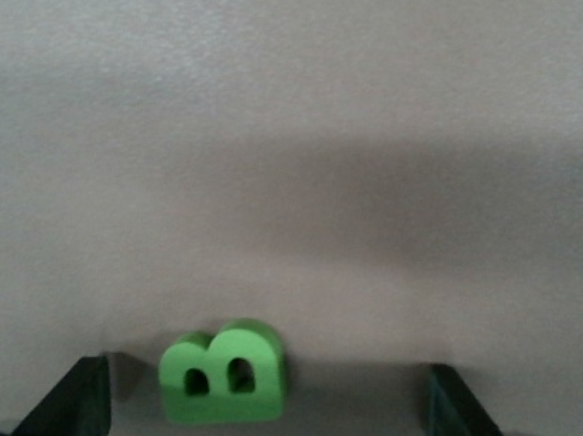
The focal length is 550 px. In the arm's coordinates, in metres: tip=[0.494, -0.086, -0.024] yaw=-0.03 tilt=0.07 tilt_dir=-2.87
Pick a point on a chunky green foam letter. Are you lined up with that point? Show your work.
Chunky green foam letter: pixel (223, 378)
Going straight down, the gripper lands at: (270, 387)
Offset right in the picture ≈ -0.008 m
Offset up in the picture ≈ 0.016 m
Picture right, in the arm's axes = (cos(yaw), sin(yaw)) = (cos(-0.03), sin(-0.03)) = (1.000, -0.030)
Picture up, in the arm's axes = (-sin(yaw), cos(yaw)) = (0.030, 1.000)
Move = offset right × picture right + offset up × picture up = -0.008 × (1.000, -0.030) + 0.016 × (0.030, 1.000) = (-0.008, 0.016) m
New position = tip + move = (0.494, -0.086) + (-0.008, 0.016) = (0.486, -0.070) m
Distance to move = √((-0.008)² + 0.016²) = 0.018 m
Lined up (within 0.02 m)? 0.018 < 0.02, so yes
